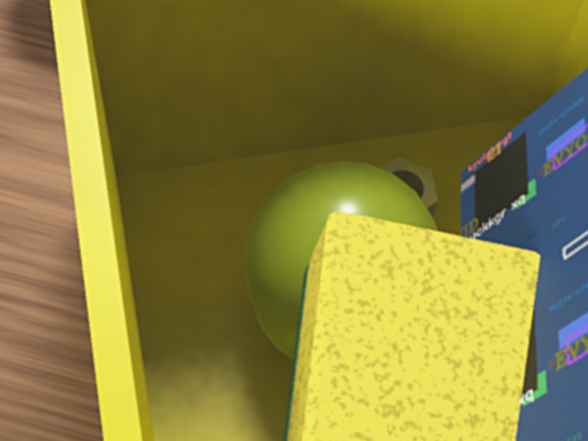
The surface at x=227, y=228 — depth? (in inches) 17.8 inches.
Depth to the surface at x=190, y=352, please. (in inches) 16.8 inches.
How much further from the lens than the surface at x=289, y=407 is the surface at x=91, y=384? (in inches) 5.7 inches.
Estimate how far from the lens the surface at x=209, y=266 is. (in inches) 17.5 inches.
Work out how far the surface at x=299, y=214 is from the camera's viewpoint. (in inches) 14.8 inches.
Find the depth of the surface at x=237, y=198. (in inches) 18.1 inches.
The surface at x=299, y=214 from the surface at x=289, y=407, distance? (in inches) 4.3 inches.
